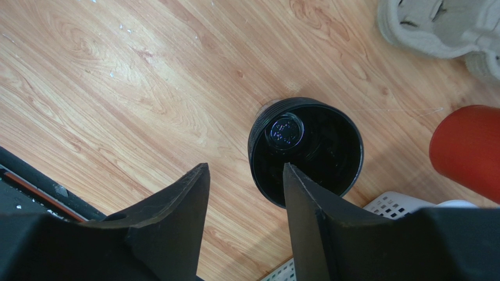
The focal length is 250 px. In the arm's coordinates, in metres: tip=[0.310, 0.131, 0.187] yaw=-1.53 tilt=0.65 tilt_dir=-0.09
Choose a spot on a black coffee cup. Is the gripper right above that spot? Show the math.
Black coffee cup: at (304, 135)
Going straight down, the gripper lands at: (234, 120)
Gap right in the image ≈ 0.076 m
Gap up in the image ≈ -0.010 m
Image right, in the arm's axes = (cos(yaw), sin(yaw)) = (cos(-1.53), sin(-1.53)) = (0.041, -0.999)
Image up, in the arm's axes = (-sin(yaw), cos(yaw)) = (0.999, 0.041)
Move = gap right * image right + gap up * image up = 0.076 * (0.041, -0.999) + (-0.010) * (0.999, 0.041) = (-0.007, -0.076) m
New position = tip + move = (0.310, 0.131) + (-0.007, -0.076) = (0.303, 0.055) m
Length of the move = sqrt((-0.007)^2 + (-0.076)^2) = 0.076 m
Lined up (within 0.02 m)? 0.076 >= 0.02, so no
